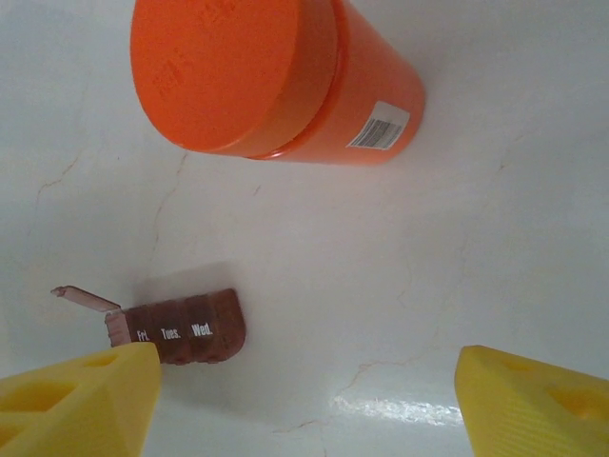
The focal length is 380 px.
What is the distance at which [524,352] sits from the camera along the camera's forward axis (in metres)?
0.15

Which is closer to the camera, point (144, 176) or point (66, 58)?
point (144, 176)

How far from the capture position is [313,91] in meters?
0.08

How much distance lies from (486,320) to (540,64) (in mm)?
104

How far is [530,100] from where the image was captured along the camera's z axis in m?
0.14

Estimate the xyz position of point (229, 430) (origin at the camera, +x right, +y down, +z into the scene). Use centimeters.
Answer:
(-4.9, 13.5, 24.8)

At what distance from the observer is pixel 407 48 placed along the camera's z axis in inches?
6.38

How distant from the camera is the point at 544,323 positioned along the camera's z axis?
149 millimetres

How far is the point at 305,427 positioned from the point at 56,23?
34.6 centimetres

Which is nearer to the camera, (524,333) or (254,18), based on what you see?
(254,18)

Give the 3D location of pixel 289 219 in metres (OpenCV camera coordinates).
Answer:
(-0.007, -0.005, 0.204)

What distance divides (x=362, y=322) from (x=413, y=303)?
0.03m

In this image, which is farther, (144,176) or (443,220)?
(144,176)

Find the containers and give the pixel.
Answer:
[181, 328]

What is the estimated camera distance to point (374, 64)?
104mm

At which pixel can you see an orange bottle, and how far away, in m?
(276, 76), 0.074 m

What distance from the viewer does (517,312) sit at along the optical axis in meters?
0.15

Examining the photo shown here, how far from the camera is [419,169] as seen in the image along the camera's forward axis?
166mm

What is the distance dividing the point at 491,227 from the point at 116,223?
255 millimetres
